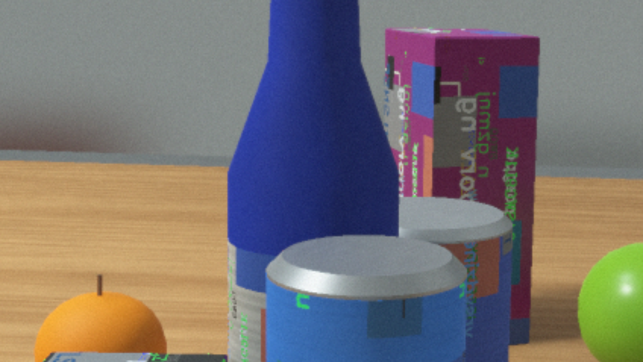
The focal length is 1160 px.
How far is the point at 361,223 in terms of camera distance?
15.11 inches

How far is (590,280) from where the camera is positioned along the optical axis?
1.928 feet

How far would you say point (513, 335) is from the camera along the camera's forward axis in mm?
651

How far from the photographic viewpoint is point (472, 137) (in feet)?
2.048

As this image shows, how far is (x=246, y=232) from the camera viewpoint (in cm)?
39.0

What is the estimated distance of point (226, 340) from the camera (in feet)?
2.185

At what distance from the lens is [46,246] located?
0.891 meters

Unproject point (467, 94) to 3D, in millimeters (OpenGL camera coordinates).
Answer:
(79, 46, -619)

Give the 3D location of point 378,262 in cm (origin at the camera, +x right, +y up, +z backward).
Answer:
(1.5, -2.1, -29.8)

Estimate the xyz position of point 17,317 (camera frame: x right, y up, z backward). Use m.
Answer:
(-0.181, -0.082, -0.711)

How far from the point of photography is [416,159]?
648mm

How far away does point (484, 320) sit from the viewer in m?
0.456
